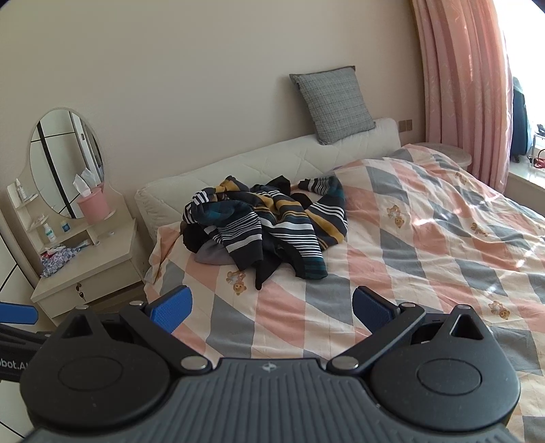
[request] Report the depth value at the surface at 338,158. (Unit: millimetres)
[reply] Depth: 1154 millimetres.
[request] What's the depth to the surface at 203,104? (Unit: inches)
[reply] I'd say 40.0 inches.
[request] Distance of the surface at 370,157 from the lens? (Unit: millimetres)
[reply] It's 1212 millimetres away.
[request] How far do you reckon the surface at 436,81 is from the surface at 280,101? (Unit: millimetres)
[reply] Best guess: 1197 millimetres.
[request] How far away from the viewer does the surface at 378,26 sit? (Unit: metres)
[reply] About 1.104 metres.
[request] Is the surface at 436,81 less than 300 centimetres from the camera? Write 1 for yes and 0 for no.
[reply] 1
